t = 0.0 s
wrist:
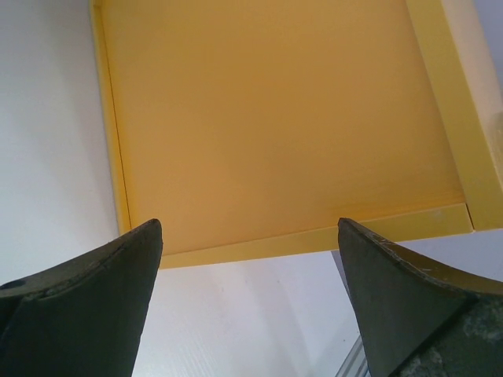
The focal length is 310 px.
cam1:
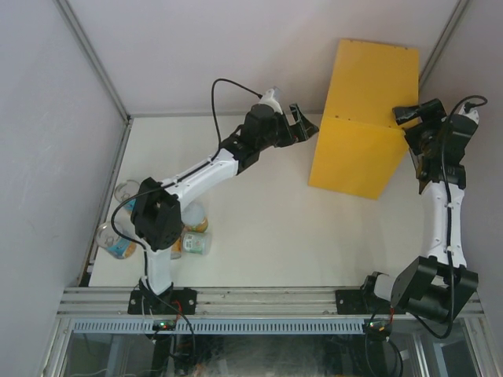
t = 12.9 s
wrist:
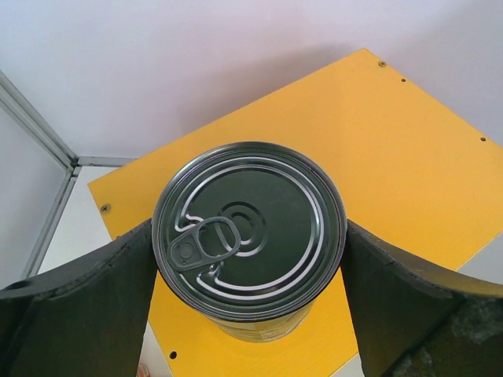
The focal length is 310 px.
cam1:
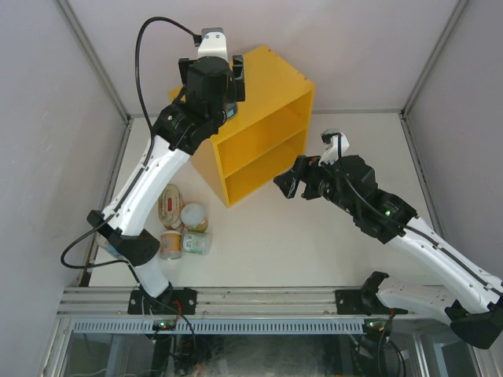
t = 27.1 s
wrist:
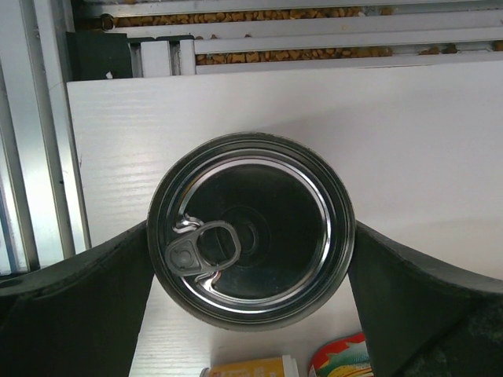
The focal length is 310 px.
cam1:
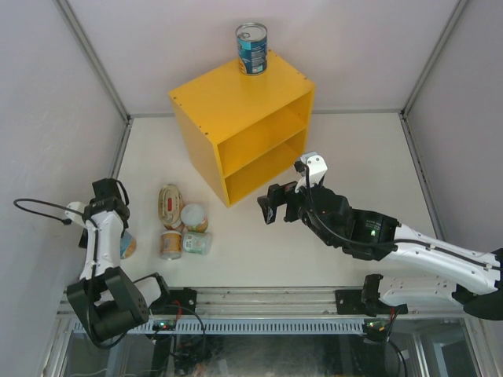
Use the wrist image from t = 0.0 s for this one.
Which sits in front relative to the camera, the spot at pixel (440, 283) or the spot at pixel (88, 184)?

The spot at pixel (440, 283).

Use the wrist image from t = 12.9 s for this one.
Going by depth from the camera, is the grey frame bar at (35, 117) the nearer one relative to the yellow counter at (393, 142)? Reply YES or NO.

NO.

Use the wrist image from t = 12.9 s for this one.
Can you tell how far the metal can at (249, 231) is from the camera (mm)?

~137 millimetres.

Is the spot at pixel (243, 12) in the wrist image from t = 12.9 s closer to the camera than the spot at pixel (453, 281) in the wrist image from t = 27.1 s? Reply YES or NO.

NO.

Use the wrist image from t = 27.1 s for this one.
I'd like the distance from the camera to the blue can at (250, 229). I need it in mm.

~128 millimetres.

